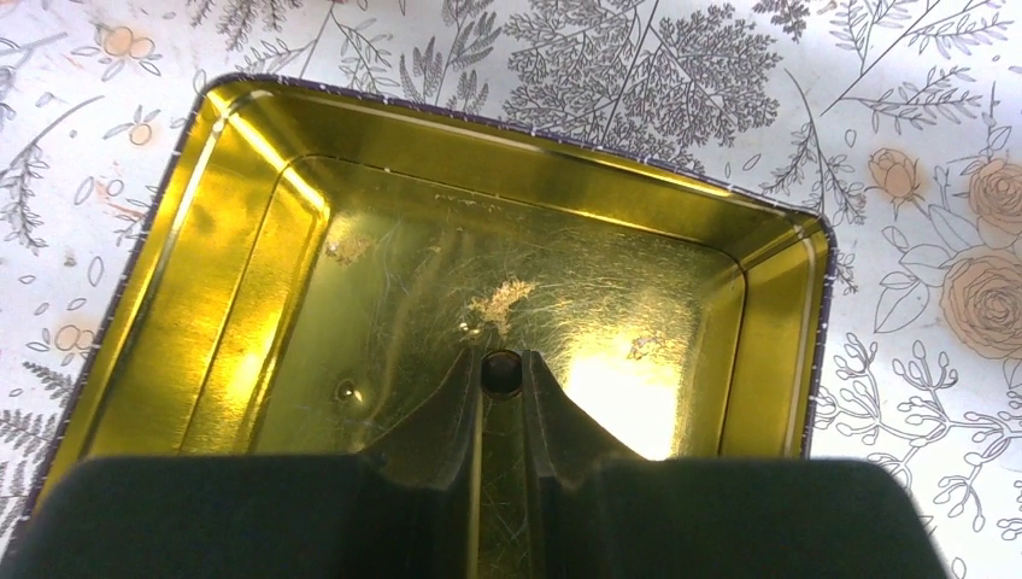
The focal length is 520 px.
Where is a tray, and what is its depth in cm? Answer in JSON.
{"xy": [381, 232], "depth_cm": 17.8}
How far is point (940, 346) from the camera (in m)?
0.17
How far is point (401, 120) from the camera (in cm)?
14.8
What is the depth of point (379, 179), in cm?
17.9
